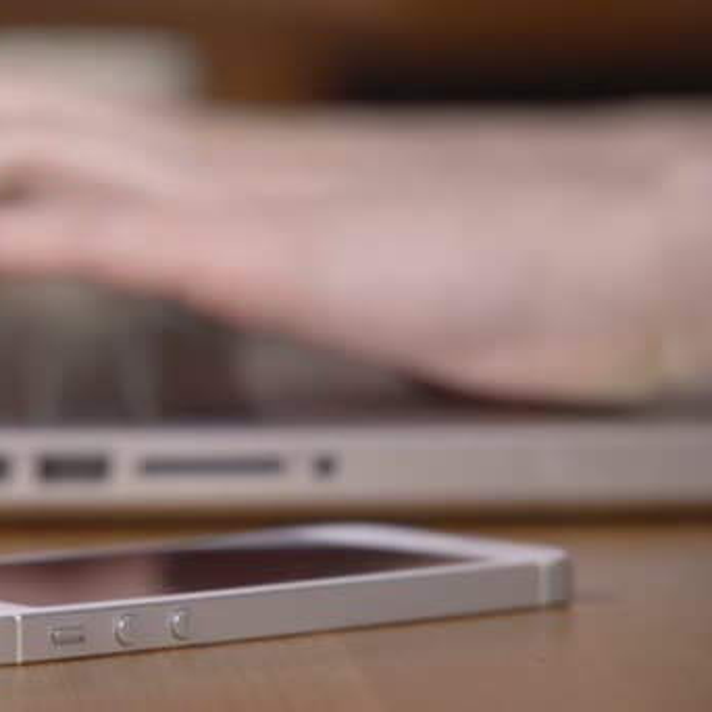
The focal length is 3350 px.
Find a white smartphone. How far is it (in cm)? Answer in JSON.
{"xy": [155, 594], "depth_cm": 51.1}
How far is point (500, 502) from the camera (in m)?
0.634
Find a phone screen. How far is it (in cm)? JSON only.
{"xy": [159, 573], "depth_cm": 52.4}
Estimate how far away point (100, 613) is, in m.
0.499
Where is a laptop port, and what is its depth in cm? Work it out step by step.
Location: (213, 465)
Edges: (142, 467), (284, 465)
Apparent size = sqrt((284 - 142)^2 + (467 - 465)^2) = 142 px
True size ≈ 2.7 cm
Depth = focal length * true size / apparent size = 3350 * 2.7 / 142 = 63.7 cm
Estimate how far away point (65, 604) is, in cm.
50.1
